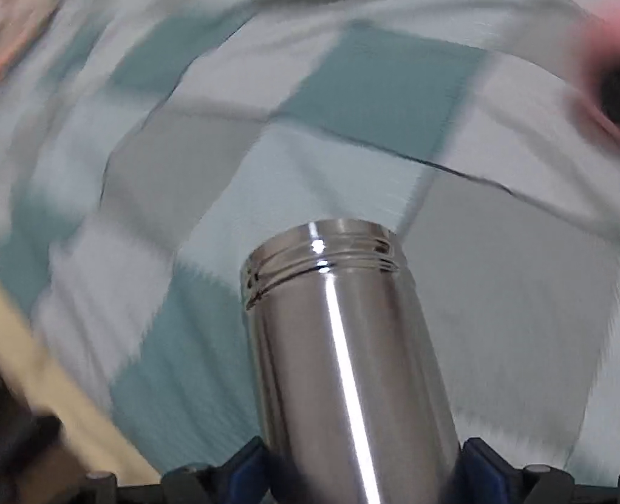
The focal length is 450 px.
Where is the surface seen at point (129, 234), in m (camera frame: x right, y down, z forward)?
(-0.111, -0.015, 0.265)

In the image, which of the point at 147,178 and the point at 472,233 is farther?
the point at 147,178

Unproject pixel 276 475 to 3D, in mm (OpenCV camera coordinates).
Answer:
(-10, 57, 107)

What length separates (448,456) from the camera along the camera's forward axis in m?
0.10

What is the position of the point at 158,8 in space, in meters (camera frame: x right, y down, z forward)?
(-0.175, -0.279, 0.436)

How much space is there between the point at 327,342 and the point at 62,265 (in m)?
0.23

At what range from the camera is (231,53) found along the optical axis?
1.096 ft

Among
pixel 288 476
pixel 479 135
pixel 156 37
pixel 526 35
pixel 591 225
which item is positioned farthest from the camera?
pixel 156 37

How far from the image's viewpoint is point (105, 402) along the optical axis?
0.698 ft

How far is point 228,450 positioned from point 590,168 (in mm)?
224

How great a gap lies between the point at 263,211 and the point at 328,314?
0.13 meters

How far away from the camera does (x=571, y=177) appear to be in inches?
7.88

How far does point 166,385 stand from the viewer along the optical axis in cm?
20.4

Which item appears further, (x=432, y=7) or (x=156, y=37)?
(x=156, y=37)

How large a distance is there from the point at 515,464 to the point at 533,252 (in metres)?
0.10

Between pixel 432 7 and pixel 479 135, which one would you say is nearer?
pixel 479 135

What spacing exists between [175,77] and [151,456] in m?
0.28

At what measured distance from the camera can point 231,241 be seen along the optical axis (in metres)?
0.24

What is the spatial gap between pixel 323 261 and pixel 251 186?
138 mm

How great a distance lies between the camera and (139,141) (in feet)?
1.00

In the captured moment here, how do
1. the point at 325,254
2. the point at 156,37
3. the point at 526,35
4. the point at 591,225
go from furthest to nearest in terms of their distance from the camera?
the point at 156,37 > the point at 526,35 > the point at 591,225 > the point at 325,254

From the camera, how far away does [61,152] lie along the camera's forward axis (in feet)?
1.11

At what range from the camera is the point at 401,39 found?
0.943ft
